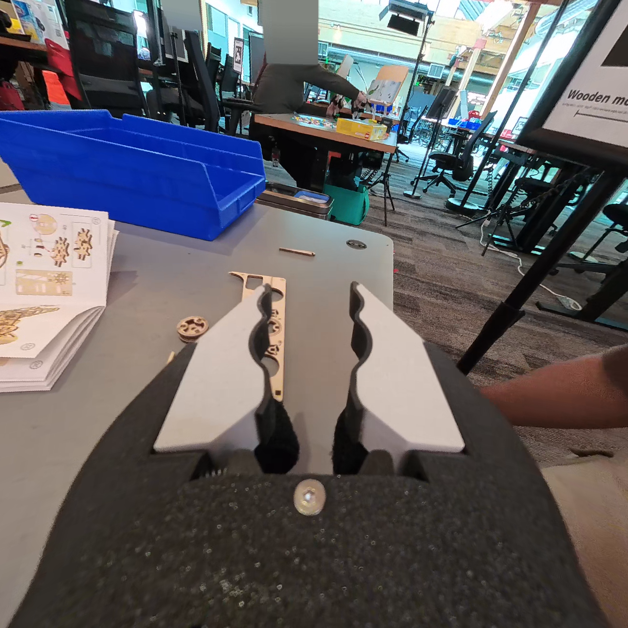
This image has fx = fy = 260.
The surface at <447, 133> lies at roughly 14.1ft from the camera.
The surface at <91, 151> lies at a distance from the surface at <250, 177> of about 0.8ft.
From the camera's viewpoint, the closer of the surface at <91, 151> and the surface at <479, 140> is the surface at <91, 151>.
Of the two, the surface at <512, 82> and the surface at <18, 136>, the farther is the surface at <512, 82>.
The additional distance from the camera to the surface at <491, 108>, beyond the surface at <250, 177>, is 14.2ft.
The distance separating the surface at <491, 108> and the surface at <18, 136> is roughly 22.2ft.
